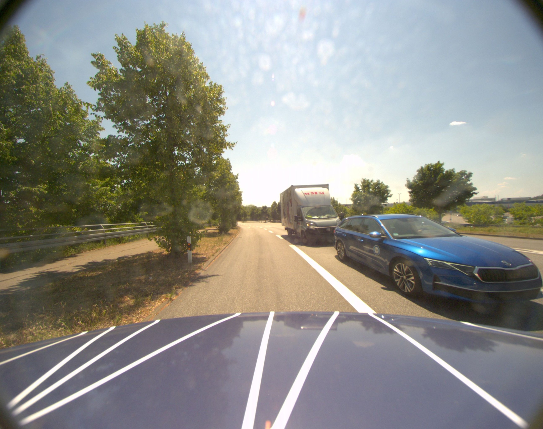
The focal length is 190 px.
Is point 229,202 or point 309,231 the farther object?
point 229,202

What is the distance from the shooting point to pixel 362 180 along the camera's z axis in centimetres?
3772

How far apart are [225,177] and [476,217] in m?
43.6

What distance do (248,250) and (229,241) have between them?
10.4 feet

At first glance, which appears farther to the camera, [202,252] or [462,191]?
[462,191]

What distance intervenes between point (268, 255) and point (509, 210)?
46.1 metres

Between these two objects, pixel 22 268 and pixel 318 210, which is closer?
pixel 22 268

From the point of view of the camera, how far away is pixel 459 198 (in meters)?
24.3

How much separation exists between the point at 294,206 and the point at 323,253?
4.02m

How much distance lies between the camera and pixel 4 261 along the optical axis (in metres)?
6.05

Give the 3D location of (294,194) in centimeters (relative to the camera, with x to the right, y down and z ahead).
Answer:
(126, -127, 1108)

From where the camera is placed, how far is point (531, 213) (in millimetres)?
29297

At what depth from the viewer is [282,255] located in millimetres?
8104

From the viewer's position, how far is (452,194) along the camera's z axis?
26.6 m

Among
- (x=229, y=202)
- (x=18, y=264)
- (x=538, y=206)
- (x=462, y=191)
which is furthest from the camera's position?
(x=538, y=206)

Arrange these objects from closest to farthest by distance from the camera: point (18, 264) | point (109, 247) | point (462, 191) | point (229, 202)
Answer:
point (18, 264) → point (109, 247) → point (229, 202) → point (462, 191)

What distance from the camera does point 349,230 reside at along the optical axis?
5697 millimetres

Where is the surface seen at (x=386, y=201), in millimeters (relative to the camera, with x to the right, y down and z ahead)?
(20426, -2667, 34198)

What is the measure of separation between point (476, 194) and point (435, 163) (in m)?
5.88

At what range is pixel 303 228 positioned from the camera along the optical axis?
9572 millimetres

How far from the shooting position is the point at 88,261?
7.14 meters

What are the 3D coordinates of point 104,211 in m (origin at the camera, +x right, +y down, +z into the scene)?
(-10.98, -0.32, 12.43)

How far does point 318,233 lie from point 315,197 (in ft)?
8.14
